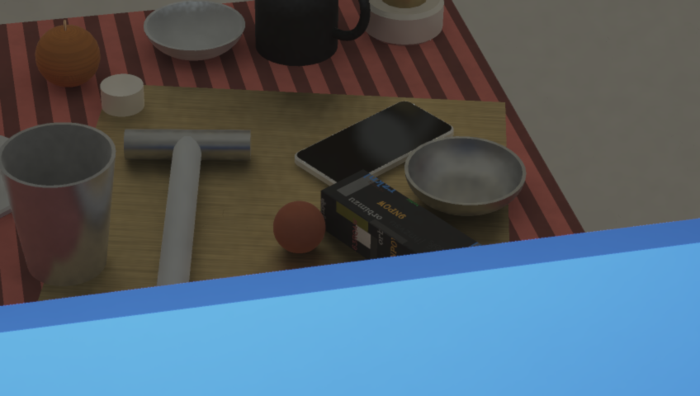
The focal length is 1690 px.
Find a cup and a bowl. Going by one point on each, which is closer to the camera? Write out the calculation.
Cup: pixel (60, 213), depth ≈ 128.9 cm
Bowl: pixel (194, 29), depth ≈ 167.0 cm
Comparison: 128.9 < 167.0
Closer to the camera: cup
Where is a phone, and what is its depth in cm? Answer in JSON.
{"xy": [372, 143], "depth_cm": 150.3}
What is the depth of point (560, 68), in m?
3.323
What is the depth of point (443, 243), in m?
1.333
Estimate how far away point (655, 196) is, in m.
2.973
